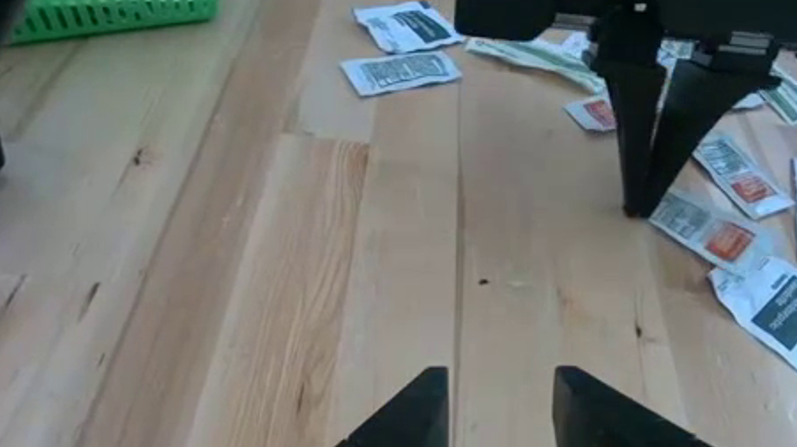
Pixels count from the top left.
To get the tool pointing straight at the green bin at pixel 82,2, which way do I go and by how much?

left: 20.0 centimetres, up: 9.8 centimetres

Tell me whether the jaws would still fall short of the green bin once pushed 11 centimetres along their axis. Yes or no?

yes

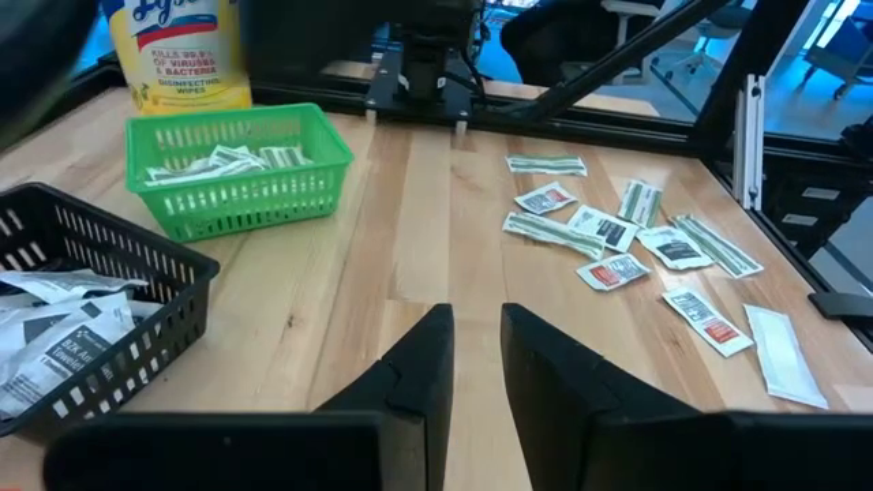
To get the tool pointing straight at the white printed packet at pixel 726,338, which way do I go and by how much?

right: 20.1 centimetres, down: 11.6 centimetres

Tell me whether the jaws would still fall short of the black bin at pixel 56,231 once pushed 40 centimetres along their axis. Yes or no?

no

